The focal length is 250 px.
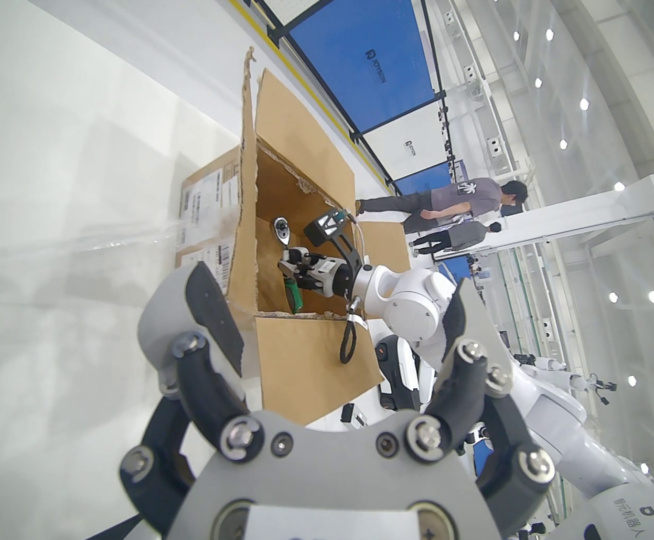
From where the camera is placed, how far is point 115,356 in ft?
0.95

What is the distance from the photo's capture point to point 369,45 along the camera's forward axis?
6.550ft

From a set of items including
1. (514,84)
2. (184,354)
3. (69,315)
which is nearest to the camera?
(184,354)

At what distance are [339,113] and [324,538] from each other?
3.27 meters

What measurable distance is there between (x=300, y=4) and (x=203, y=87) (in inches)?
47.62

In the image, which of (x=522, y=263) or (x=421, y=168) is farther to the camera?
(x=522, y=263)

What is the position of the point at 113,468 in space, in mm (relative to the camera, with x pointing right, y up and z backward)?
(-234, -217, -261)

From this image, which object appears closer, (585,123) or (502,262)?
(585,123)

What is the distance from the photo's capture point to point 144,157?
1.168 feet

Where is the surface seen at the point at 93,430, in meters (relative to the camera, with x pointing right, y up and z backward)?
(-0.249, -0.170, -0.256)

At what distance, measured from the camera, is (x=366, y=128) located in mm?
2927

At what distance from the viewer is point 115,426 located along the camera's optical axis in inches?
10.77

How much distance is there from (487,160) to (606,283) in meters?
3.70

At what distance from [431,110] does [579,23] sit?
13.624 feet

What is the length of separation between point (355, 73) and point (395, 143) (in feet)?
3.74

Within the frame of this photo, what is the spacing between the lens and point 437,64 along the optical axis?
2167 mm

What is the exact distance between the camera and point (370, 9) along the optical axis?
5.682 feet

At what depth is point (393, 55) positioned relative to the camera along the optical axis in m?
2.09

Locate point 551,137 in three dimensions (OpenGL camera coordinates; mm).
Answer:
(4828, 2851, -4881)

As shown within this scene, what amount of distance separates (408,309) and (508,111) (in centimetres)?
725.0

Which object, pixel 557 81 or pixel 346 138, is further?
pixel 557 81

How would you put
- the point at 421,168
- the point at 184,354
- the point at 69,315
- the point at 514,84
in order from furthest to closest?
the point at 514,84 → the point at 421,168 → the point at 69,315 → the point at 184,354

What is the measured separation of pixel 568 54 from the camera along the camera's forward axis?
387.1cm
